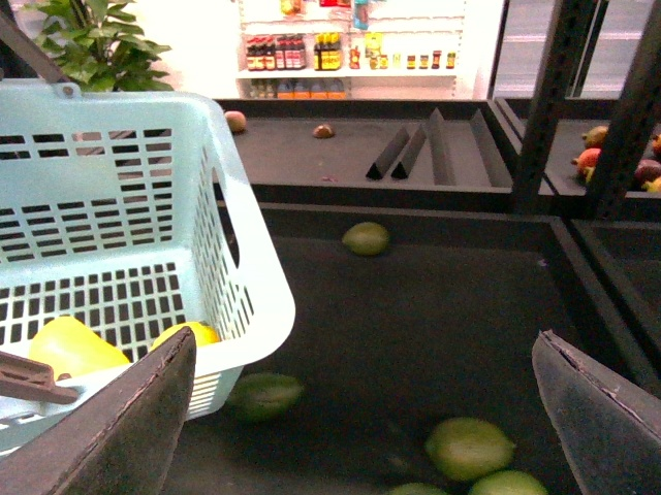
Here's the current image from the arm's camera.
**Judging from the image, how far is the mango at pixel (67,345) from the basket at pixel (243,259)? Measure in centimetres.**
19.1

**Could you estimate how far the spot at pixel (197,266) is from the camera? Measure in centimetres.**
45.5

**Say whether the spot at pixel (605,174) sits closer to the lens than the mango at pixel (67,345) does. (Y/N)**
N.

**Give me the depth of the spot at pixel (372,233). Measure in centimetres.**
82.2

